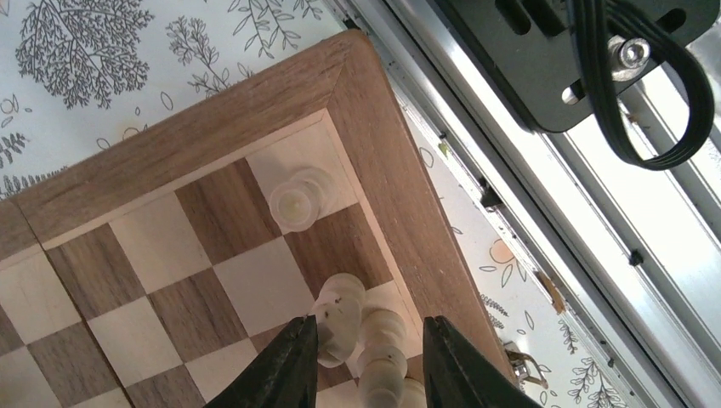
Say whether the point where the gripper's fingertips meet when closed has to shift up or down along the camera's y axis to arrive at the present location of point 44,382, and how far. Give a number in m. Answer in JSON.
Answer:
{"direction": "down", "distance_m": 0.039}

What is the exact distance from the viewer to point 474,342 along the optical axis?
0.13 metres

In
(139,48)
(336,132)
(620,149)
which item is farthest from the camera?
(139,48)

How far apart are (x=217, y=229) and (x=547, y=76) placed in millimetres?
131

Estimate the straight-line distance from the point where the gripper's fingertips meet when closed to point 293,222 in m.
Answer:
0.04

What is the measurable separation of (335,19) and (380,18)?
0.086 feet

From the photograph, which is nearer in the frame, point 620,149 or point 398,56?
point 620,149

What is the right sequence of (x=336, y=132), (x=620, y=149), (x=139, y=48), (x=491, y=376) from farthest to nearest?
1. (x=139, y=48)
2. (x=336, y=132)
3. (x=620, y=149)
4. (x=491, y=376)

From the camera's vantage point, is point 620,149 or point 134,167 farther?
point 134,167

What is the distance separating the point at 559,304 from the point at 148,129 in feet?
0.62

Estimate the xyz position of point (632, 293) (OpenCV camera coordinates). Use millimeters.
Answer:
(111, 37, 150)

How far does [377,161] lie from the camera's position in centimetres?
12.6

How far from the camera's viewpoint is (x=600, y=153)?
0.14 meters

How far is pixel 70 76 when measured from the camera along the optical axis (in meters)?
0.15

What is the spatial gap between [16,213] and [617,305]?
0.834 ft

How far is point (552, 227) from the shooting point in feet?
0.55

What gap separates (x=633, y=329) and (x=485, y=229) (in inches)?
3.64

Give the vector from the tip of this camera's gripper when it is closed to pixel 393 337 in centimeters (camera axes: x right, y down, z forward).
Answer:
(0.9, 1.1, 3.0)

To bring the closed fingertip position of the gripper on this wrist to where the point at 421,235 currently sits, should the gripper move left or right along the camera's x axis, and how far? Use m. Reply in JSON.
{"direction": "right", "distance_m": 0.019}

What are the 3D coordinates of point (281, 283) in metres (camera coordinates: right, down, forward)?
(-0.029, 0.030, 0.135)

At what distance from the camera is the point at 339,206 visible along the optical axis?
0.423 ft

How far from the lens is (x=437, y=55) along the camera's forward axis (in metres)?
0.15

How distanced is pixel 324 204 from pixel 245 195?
1.12 inches

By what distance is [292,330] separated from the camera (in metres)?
0.08

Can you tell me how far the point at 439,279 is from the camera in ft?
0.43

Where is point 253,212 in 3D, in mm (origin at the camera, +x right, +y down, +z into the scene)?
(-39, 3, 131)
